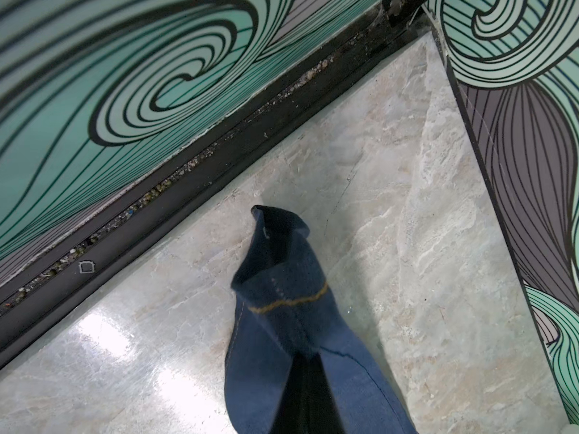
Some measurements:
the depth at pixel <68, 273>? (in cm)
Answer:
24.1 centimeters.
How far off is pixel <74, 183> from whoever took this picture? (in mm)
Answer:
149 millimeters.
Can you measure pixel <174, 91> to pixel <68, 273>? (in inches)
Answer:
8.5 inches.
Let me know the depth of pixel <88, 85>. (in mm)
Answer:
84 millimeters.
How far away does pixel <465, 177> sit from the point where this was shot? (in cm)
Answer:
29.4 centimeters.
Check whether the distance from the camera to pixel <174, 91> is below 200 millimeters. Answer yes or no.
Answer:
Yes.
